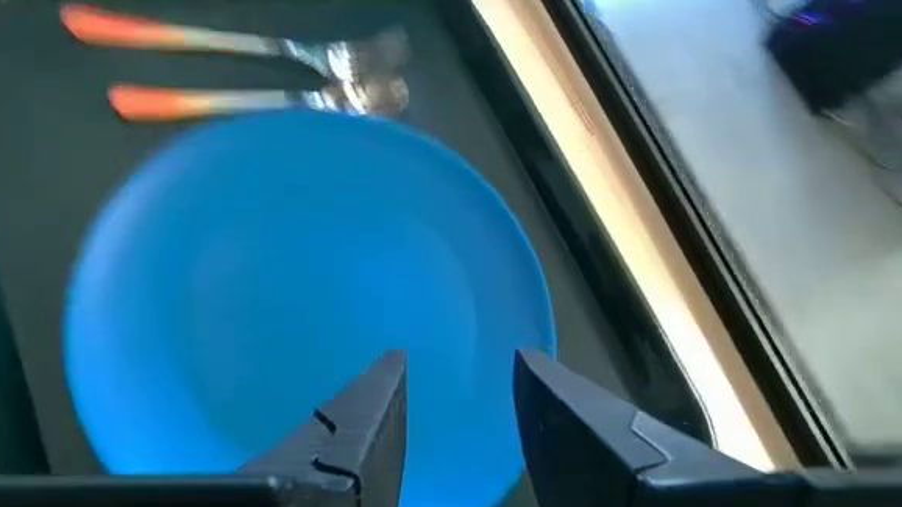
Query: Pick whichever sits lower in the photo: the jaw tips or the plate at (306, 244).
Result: The jaw tips.
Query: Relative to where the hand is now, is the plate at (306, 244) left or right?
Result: Left.
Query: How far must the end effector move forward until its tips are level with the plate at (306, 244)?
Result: Roughly 17.7 centimeters.
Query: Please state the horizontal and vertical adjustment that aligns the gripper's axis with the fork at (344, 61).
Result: Left by 6.3 centimeters; up by 7.6 centimeters.
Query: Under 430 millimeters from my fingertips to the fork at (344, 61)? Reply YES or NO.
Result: YES.
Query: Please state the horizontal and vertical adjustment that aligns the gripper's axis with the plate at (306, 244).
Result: Left by 7.3 centimeters; down by 2.4 centimeters.
